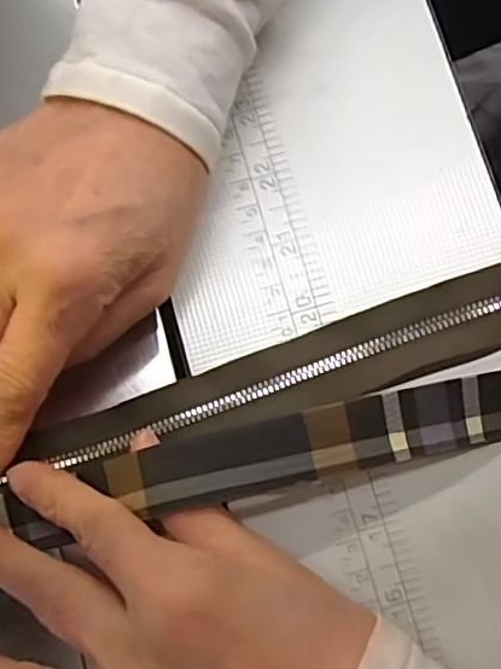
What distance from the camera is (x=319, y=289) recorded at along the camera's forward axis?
243mm

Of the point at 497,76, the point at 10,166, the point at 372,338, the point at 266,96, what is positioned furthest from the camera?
the point at 497,76

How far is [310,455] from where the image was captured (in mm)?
214

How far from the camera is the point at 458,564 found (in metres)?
0.222

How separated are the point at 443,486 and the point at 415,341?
49mm

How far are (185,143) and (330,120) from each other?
0.065m

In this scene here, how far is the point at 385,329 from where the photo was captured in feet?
0.774

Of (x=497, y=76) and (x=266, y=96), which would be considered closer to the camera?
(x=266, y=96)

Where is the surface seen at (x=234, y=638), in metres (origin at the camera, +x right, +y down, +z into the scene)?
(-0.004, 0.077, 0.172)

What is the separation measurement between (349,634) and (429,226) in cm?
13.8

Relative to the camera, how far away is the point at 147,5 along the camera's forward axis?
0.219 metres

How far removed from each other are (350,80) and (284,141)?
0.035 meters

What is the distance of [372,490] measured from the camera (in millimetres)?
228

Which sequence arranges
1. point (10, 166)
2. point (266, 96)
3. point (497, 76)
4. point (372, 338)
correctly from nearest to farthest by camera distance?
point (10, 166)
point (372, 338)
point (266, 96)
point (497, 76)

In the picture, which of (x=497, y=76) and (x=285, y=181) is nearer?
(x=285, y=181)

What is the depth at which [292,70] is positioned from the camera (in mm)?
263

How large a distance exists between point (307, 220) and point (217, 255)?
34 millimetres

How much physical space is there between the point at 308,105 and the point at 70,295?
0.390 ft

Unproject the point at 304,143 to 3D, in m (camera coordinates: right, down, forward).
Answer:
(0.020, -0.068, 0.256)

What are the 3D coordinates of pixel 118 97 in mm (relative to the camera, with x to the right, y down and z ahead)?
(-39, -70, 213)

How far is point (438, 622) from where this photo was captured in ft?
0.711

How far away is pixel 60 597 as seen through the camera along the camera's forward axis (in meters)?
0.199

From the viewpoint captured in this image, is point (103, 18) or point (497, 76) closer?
point (103, 18)
